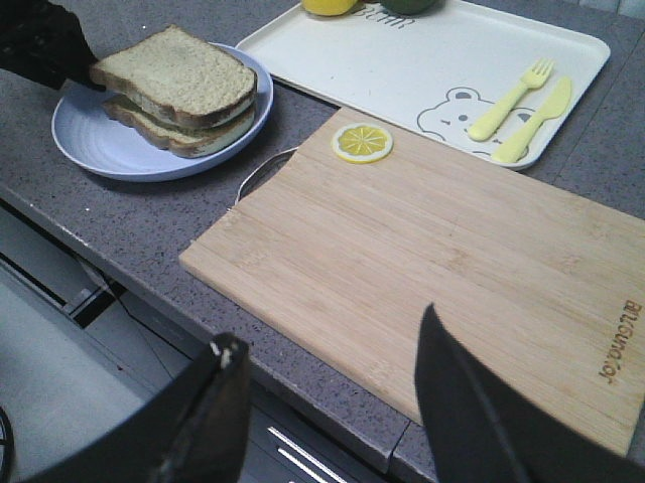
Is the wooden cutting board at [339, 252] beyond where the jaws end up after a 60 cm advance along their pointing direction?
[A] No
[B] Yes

[A] No

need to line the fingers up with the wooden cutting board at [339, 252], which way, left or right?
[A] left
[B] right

[B] right

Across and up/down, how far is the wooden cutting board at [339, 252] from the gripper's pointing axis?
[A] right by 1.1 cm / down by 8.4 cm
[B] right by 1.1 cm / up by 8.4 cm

[A] right by 1.1 cm / down by 8.4 cm

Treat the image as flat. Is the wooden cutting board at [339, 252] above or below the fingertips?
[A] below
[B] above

[B] above

